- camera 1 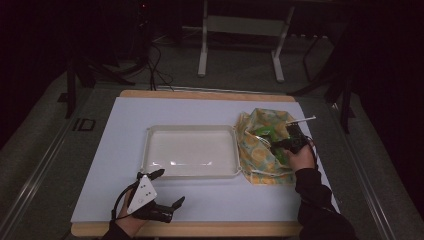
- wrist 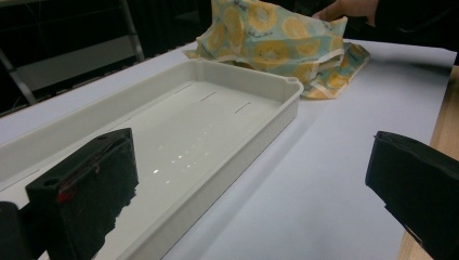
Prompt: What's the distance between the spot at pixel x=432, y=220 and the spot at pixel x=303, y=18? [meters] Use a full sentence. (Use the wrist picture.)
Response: The spot at pixel x=303, y=18 lies at a distance from the spot at pixel x=432, y=220 of about 0.314 m.

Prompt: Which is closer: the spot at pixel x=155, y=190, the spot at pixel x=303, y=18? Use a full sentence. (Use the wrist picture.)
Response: Of the spot at pixel x=155, y=190 and the spot at pixel x=303, y=18, the shallower in depth is the spot at pixel x=155, y=190.

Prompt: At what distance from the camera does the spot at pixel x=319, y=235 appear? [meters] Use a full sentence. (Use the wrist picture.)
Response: Seen from the camera, the spot at pixel x=319, y=235 lies at a depth of 0.175 m.

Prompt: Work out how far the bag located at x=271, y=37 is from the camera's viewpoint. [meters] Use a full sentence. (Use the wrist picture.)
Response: The estimated depth of the bag located at x=271, y=37 from the camera is 0.310 m.

